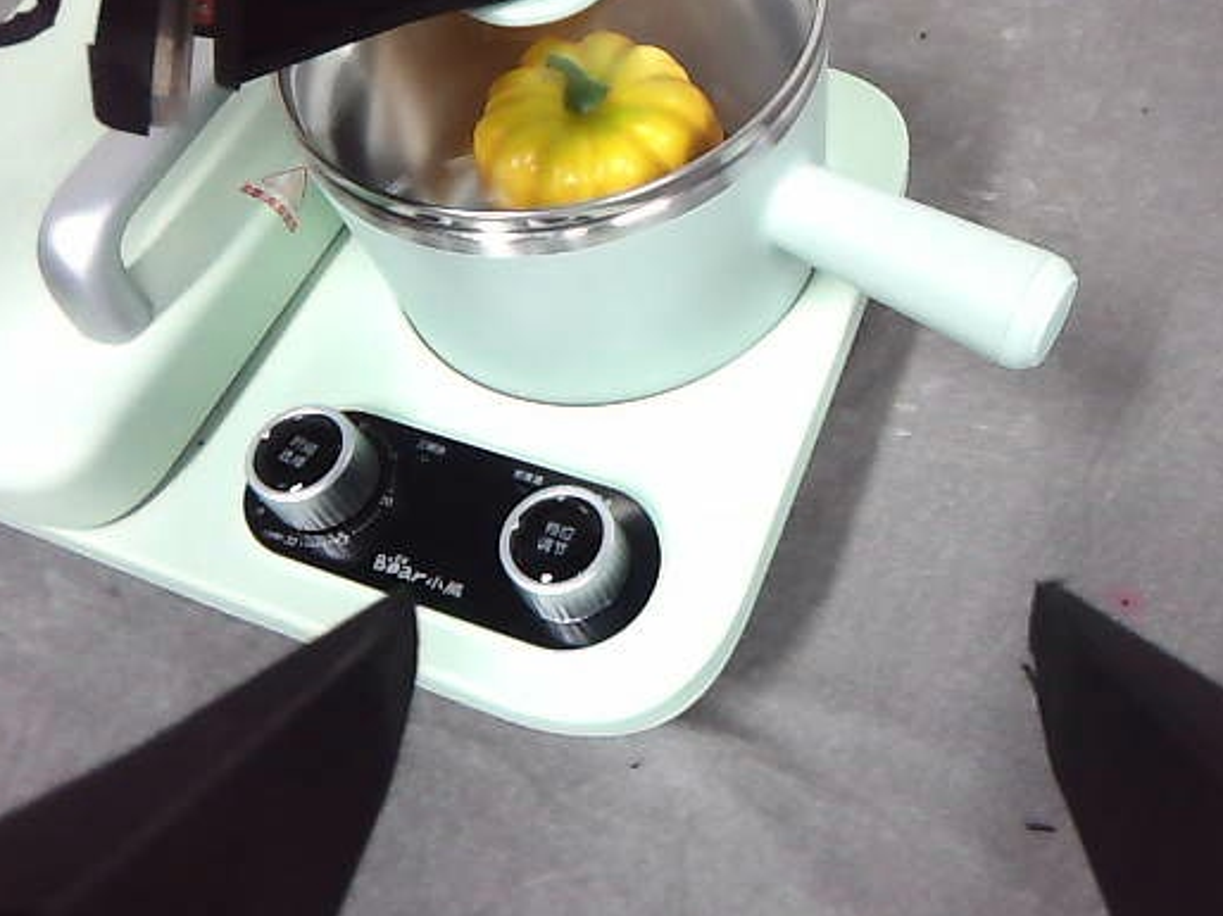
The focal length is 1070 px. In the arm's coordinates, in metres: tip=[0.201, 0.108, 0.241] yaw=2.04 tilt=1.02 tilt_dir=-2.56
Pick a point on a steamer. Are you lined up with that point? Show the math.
Steamer: pixel (634, 308)
Where the gripper would land if it went straight down: below the image
Error right in the image ≈ -0.045 m
Error up in the image ≈ 0.142 m
Image right, in the arm's axes = (cos(yaw), sin(yaw)) = (cos(2.04), sin(2.04)) = (-0.452, 0.892)
Image up, in the arm's axes = (-sin(yaw), cos(yaw)) = (-0.892, -0.452)
Move = error right · image right + error up · image up = -0.045 · (-0.452, 0.892) + 0.142 · (-0.892, -0.452) = (-0.106, -0.104) m
Goal = tip + move = (0.201, 0.108) + (-0.106, -0.104) = (0.095, 0.004) m
Length of the move = √((-0.106)² + (-0.104)²) = 0.148 m
Lined up (within 0.02 m)? 0.148 ≥ 0.02, so no
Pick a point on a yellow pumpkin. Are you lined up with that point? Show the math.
Yellow pumpkin: pixel (596, 120)
Where the gripper would land if it went straight down: below the image
Error right in the image ≈ -0.060 m
Error up in the image ≈ 0.214 m
Image right, in the arm's axes = (cos(yaw), sin(yaw)) = (cos(2.04), sin(2.04)) = (-0.452, 0.892)
Image up, in the arm's axes = (-sin(yaw), cos(yaw)) = (-0.892, -0.452)
Move = error right · image right + error up · image up = -0.060 · (-0.452, 0.892) + 0.214 · (-0.892, -0.452) = (-0.164, -0.150) m
Goal = tip + move = (0.201, 0.108) + (-0.164, -0.150) = (0.037, -0.042) m
Length of the move = √((-0.164)² + (-0.150)²) = 0.222 m
Lined up (within 0.02 m)? 0.222 ≥ 0.02, so no
